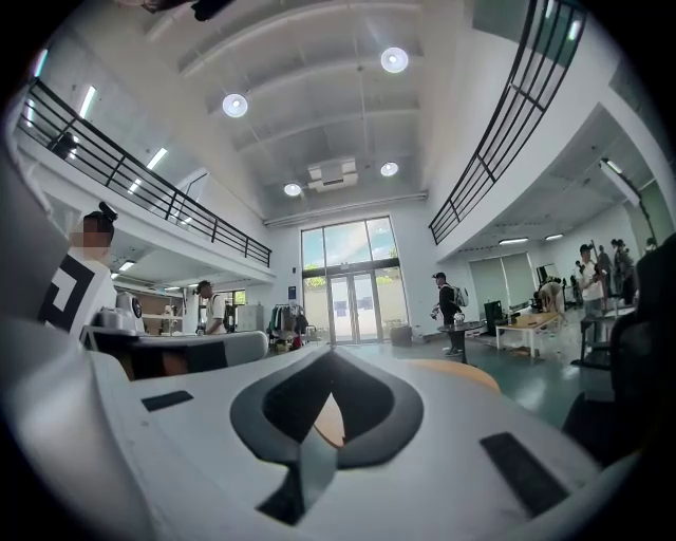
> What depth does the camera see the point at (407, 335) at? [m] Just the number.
3.78
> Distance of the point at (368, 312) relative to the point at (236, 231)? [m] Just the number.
4.28
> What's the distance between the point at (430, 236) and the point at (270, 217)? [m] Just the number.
5.37
